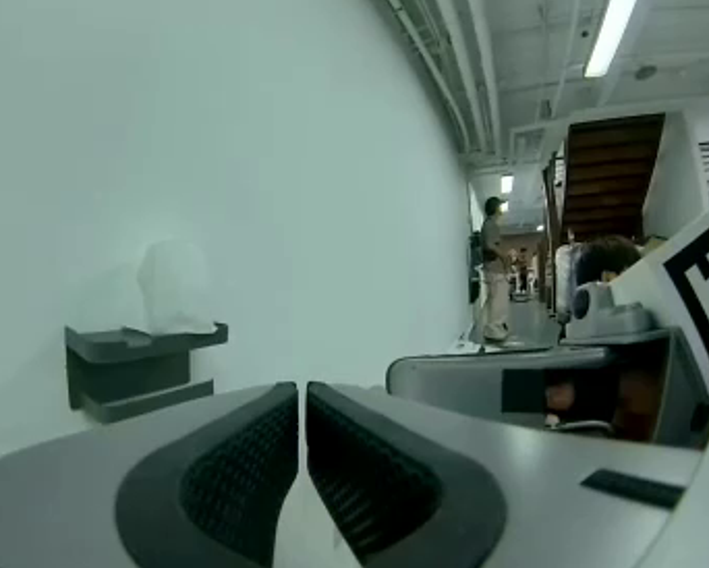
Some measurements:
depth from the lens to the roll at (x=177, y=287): 35.0 centimeters.
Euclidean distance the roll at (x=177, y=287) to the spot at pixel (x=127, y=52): 34.0 centimeters.
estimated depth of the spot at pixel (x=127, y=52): 28.4 centimeters.
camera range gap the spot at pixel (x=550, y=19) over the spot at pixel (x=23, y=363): 157.5 centimeters.
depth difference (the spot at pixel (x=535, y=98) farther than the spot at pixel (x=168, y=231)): 262.9 centimeters.
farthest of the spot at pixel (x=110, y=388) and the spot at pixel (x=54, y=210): The spot at pixel (x=110, y=388).
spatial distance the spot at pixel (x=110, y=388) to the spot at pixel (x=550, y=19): 322.8 centimeters.
